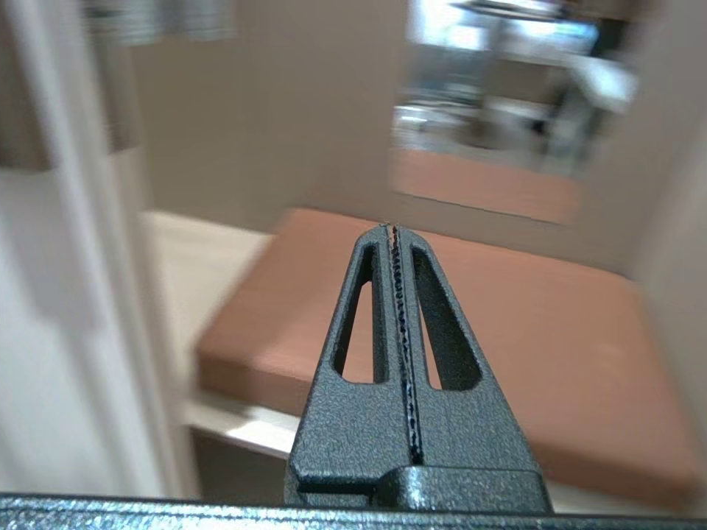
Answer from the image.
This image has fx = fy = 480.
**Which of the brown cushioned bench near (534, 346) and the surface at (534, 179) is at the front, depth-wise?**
brown cushioned bench near (534, 346)

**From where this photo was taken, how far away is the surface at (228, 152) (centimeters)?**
96.1

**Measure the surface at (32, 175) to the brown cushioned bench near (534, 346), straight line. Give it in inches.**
25.7

